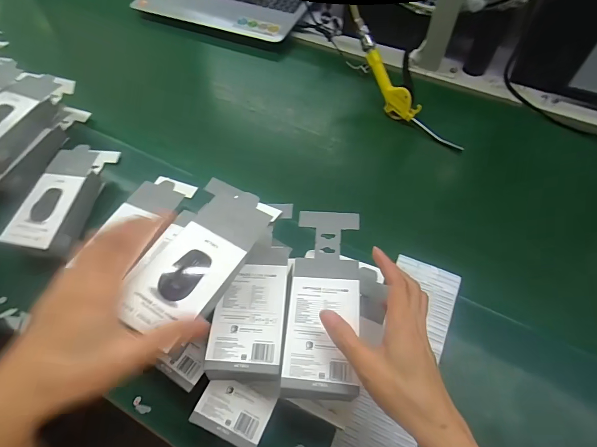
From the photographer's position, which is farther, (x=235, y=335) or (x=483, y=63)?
(x=483, y=63)

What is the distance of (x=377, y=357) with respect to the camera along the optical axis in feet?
0.937

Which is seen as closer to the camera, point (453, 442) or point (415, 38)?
point (453, 442)

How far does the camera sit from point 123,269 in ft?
0.891

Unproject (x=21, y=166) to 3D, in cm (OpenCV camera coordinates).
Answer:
(-41.8, -8.6, 53.7)

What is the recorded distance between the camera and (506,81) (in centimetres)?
67.4

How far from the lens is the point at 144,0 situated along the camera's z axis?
0.810 meters

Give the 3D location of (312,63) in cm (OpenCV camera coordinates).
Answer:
(3.1, -34.7, 77.3)

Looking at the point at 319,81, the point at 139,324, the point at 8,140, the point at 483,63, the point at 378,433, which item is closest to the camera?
the point at 139,324

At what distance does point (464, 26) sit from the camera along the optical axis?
0.668 m

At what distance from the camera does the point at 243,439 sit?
0.336 metres

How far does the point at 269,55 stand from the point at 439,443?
2.516 feet

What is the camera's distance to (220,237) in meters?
0.348

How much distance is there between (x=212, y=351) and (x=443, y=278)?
0.299 m

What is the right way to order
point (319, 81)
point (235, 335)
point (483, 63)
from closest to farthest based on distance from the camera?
1. point (235, 335)
2. point (483, 63)
3. point (319, 81)

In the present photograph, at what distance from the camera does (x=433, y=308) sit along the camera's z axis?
44.3 centimetres

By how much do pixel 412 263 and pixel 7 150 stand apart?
0.589 m

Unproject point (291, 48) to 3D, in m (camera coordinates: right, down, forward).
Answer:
(-0.015, -0.374, 0.759)

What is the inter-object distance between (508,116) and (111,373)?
67.9 cm

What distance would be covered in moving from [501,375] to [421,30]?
0.598 meters

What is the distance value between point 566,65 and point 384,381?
0.656 meters

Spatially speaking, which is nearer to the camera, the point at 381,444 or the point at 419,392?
the point at 419,392

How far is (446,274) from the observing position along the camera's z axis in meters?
0.460
